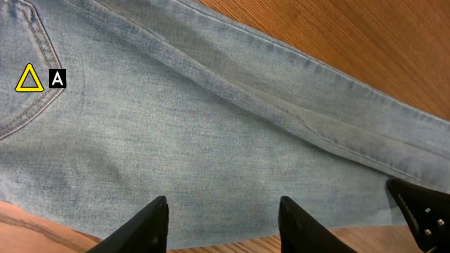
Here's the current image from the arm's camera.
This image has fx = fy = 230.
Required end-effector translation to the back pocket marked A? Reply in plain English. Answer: Getting the fingertips onto the back pocket marked A requires moving 6.5 inches to the left, 1.0 inches up and 4.7 inches forward.
